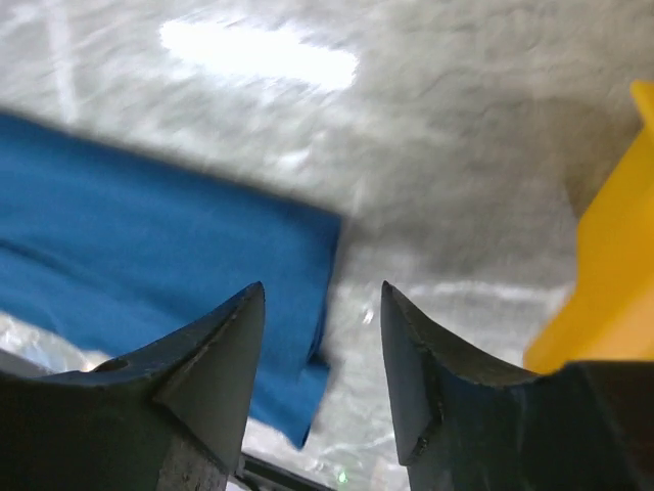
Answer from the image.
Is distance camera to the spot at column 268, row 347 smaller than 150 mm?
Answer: nope
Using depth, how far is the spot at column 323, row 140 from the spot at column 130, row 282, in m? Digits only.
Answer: 0.167
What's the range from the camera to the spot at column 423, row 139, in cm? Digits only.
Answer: 12.2
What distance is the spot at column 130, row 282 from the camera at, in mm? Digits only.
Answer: 237
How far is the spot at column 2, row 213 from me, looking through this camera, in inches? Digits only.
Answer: 9.0
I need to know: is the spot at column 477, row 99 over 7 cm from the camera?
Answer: yep
